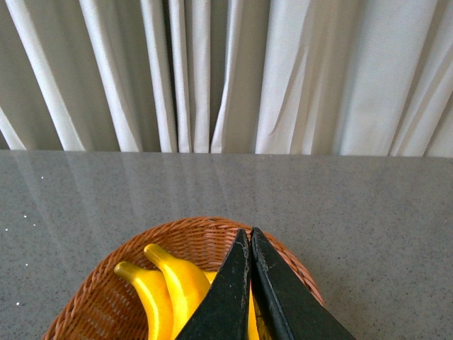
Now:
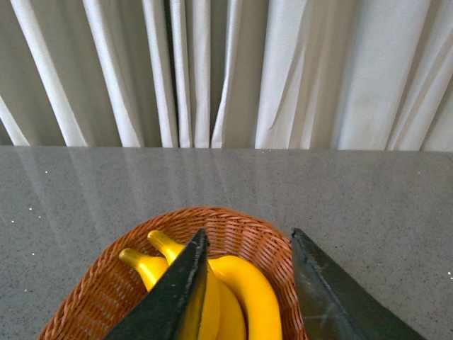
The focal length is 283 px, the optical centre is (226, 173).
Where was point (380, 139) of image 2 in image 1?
[383, 144]
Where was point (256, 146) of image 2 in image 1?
[257, 152]
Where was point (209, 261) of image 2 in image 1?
[209, 272]
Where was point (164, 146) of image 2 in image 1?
[163, 151]
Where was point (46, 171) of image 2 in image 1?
[42, 177]
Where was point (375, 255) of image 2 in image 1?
[379, 267]
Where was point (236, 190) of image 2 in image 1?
[236, 198]
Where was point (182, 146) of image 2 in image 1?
[181, 151]
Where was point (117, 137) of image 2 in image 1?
[115, 141]
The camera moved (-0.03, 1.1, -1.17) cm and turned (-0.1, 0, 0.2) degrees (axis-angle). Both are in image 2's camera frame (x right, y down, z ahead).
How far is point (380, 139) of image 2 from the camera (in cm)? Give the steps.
Match in image 1: (383, 144)
Lens distortion: small
Corrected for the turn = (383, 144) rotated by (0.1, 0, -0.2) degrees = (383, 143)
Disparity in y = 143 - 139 = 4 px, too small to triangulate
Depth ~ 59.5 cm
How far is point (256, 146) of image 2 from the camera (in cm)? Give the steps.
Match in image 1: (257, 152)
Lens distortion: small
Corrected for the turn = (257, 152) rotated by (0.1, 0, -0.2) degrees = (257, 151)
Disparity in y = 151 - 146 = 5 px, too small to triangulate
Depth ~ 63.5 cm
